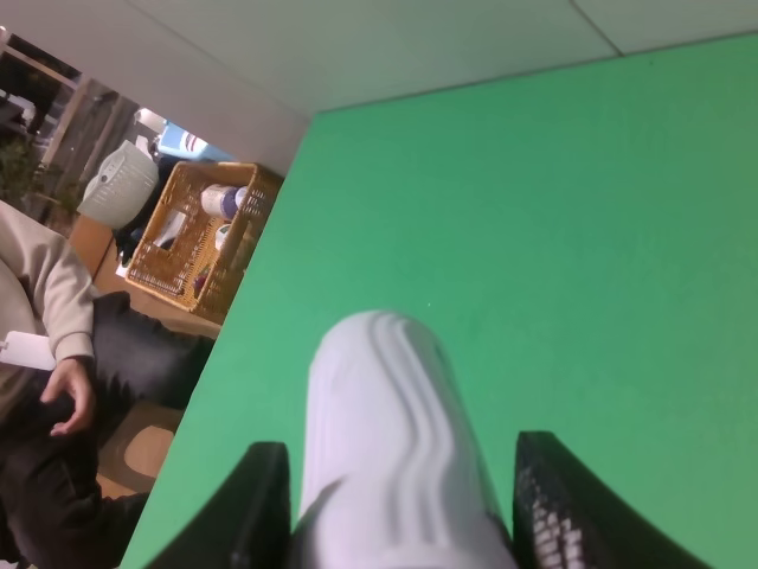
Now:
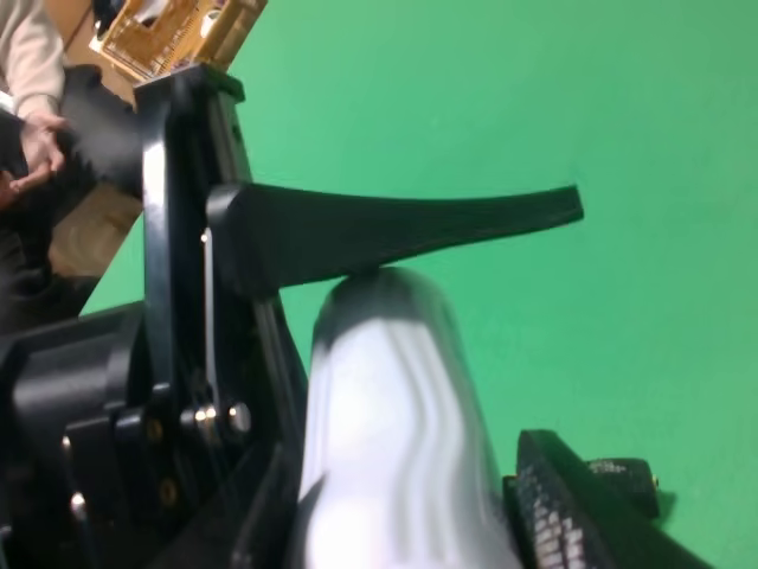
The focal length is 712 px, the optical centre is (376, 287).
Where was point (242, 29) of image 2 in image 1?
[251, 238]
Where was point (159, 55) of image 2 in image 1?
[180, 271]
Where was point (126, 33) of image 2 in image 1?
[147, 258]
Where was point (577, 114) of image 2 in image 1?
[554, 279]
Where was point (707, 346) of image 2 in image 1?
[723, 485]
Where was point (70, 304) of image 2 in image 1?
[124, 525]
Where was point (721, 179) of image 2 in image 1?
[695, 321]
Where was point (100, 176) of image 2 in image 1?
[138, 394]
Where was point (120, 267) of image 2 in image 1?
[163, 489]
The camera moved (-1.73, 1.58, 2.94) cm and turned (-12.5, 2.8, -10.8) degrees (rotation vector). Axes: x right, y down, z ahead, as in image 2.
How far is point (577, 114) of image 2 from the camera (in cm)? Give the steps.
Same point in image 1: (554, 279)
Lens distortion: small
Without the rotation = (554, 279) rotated by (12.5, -2.8, 10.8) degrees = (534, 154)
Shift in x = 534 - 577 = -43 px
Pixels from centre = 534 - 376 = 158 px
Depth = (focal length * move right - pixels from centre * move ahead) / shift = (712 * (-1.73) - 158 * 2.94) / (-43) = (-1231.76 - 464.52) / (-43) = -1696.28 / (-43) = 39.4 cm
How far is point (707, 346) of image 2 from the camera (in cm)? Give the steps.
Same point in image 1: (723, 485)
Lens distortion: small
Without the rotation = (723, 485) rotated by (12.5, -2.8, 10.8) degrees = (641, 377)
Shift in x = 641 - 707 = -66 px
Pixels from centre = 641 - 376 = 265 px
Depth = (focal length * move right - pixels from centre * move ahead) / shift = (712 * (-1.73) - 265 * 2.94) / (-66) = (-1231.76 - 779.1) / (-66) = -2010.86 / (-66) = 30.5 cm
